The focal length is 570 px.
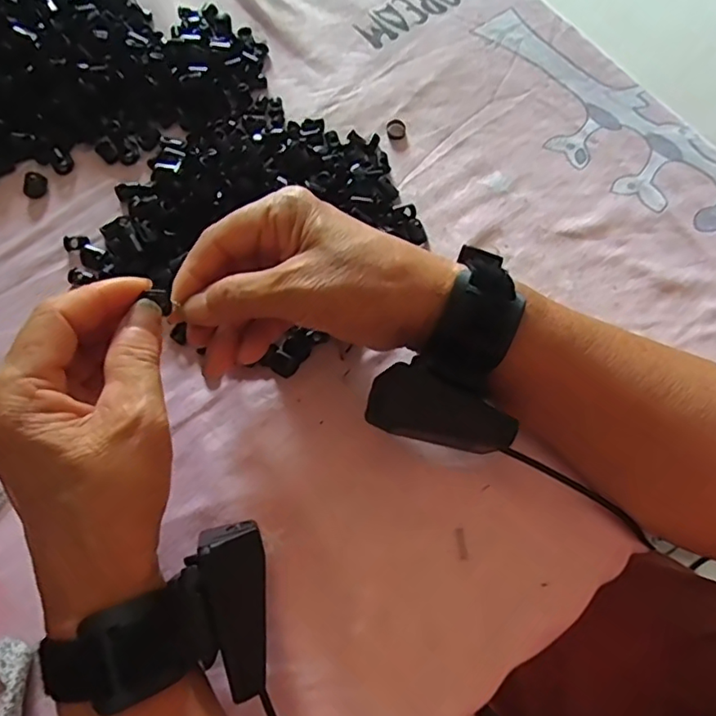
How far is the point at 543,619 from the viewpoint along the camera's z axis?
0.972ft

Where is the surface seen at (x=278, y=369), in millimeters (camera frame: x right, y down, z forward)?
(-46, 7, 330)

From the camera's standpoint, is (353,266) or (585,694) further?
(585,694)

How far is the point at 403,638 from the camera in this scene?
29.1 centimetres

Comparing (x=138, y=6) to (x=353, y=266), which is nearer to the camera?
(x=353, y=266)

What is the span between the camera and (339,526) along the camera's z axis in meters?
0.302

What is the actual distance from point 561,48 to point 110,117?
1.032ft

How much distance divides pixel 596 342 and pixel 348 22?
0.964 feet

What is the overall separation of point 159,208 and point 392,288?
167mm

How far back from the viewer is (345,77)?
0.396 metres

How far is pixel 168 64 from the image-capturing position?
14.57 inches

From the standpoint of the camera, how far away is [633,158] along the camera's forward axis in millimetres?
381

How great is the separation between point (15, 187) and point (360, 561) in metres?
0.310

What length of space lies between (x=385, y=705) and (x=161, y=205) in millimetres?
299

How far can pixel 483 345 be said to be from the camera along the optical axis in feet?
0.880

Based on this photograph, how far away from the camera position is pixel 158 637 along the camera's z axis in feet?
0.749

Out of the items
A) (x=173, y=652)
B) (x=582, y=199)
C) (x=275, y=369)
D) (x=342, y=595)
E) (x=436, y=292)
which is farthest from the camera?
(x=582, y=199)

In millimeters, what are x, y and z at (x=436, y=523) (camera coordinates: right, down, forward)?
(42, 89, 307)

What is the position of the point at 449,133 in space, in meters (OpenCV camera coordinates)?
(0.062, -0.150, 0.384)

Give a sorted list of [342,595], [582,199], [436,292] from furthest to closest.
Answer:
[582,199] → [342,595] → [436,292]

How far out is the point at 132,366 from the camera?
24.1cm

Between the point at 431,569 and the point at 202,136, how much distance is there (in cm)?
29.6

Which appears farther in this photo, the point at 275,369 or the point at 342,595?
the point at 275,369
